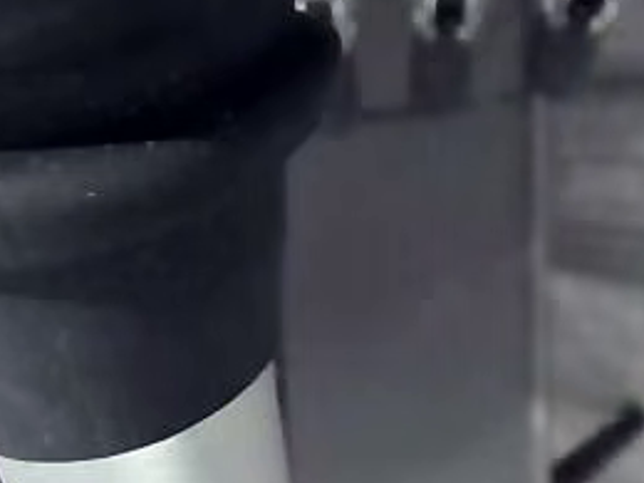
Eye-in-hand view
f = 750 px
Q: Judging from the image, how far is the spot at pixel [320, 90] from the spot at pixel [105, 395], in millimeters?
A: It comes to 33 millimeters.
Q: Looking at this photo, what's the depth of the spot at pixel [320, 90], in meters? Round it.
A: 0.07 meters from the camera.
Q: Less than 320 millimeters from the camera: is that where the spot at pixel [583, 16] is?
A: yes
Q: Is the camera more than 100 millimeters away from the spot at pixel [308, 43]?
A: no
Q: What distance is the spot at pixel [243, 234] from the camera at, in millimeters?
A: 67 millimeters from the camera.
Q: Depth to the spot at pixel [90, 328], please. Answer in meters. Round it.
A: 0.06 meters or so.
